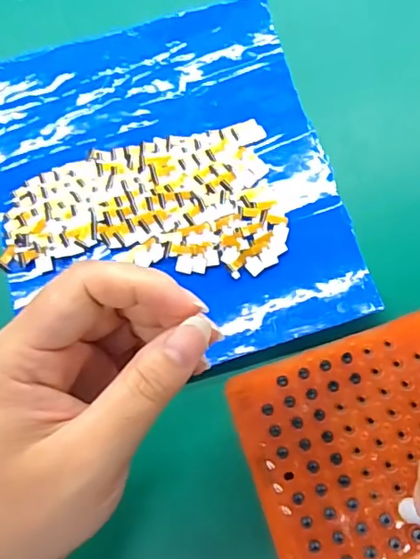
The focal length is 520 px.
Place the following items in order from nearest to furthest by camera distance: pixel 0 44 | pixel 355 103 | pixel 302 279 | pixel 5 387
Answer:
pixel 5 387
pixel 302 279
pixel 355 103
pixel 0 44

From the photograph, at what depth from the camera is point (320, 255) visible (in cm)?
29.0

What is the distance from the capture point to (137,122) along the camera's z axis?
0.335m

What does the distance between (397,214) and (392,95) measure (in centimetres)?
8.3

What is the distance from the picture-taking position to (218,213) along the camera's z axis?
0.304m

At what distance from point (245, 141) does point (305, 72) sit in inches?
2.46

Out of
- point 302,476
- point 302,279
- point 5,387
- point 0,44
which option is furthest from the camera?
point 0,44

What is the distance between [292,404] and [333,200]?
0.468 ft

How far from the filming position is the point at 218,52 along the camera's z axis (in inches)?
13.33

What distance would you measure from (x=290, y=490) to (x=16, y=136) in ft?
0.895

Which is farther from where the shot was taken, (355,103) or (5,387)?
(355,103)

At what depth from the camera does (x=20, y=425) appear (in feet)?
0.538

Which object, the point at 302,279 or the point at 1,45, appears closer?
the point at 302,279

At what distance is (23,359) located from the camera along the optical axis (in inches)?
6.61

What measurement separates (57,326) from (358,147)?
0.710 feet

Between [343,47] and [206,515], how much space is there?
0.953 feet

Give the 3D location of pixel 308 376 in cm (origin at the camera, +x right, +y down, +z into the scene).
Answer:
(3.9, 3.8, 20.1)

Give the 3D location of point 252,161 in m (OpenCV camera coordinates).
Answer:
(0.026, -0.070, 0.311)

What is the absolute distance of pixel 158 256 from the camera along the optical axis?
302 millimetres

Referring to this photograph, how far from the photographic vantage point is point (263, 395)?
201 mm

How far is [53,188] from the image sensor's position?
32.3cm

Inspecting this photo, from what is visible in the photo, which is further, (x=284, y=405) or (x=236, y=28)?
(x=236, y=28)

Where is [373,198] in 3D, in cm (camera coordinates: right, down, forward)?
(9.5, -4.7, 29.5)
